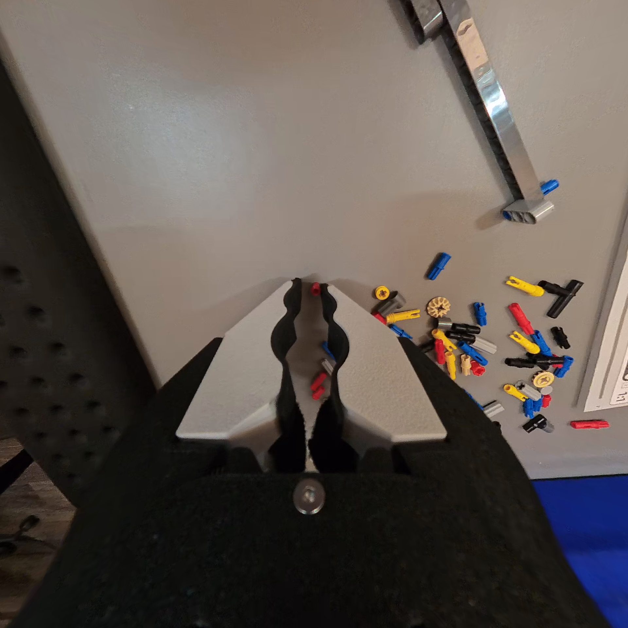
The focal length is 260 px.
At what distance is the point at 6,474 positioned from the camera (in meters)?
0.433

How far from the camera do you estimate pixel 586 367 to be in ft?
0.579

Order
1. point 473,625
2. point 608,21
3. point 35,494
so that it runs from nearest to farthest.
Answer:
point 473,625, point 608,21, point 35,494

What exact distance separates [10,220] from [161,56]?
3.91 inches

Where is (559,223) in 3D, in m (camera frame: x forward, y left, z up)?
(0.139, -0.129, 0.048)

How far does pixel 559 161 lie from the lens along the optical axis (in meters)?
0.127

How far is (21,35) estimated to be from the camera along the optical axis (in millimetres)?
108

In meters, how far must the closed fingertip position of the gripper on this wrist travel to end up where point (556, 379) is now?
0.180

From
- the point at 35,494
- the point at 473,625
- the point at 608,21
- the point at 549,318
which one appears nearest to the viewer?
the point at 473,625

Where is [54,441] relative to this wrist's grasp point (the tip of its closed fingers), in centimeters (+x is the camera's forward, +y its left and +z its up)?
(2.4, 17.3, -10.0)

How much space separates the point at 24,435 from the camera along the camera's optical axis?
0.175 m

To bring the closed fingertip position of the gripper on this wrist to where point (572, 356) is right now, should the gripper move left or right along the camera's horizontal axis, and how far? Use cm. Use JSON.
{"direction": "right", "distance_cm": 17.1}

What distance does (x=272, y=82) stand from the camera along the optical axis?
11.5cm

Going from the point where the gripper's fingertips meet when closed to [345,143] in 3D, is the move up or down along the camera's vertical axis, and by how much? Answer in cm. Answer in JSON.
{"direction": "up", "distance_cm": 6.5}

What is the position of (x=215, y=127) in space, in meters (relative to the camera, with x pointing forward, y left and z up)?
(0.122, 0.046, 0.086)

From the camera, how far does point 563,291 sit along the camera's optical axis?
149mm

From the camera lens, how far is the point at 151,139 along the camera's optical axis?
124mm

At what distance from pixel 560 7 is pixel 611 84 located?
0.129ft

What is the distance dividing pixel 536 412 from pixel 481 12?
233 mm

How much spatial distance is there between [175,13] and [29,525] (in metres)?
2.379

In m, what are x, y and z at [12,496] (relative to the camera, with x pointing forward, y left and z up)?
(1.366, 1.565, -0.944)

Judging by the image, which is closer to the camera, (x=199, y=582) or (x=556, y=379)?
(x=199, y=582)

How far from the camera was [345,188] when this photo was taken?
0.435ft

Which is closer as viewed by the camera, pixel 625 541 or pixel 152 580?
pixel 152 580

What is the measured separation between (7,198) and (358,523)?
183 millimetres

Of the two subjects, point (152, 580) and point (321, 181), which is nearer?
point (152, 580)

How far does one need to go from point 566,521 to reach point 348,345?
0.244 metres
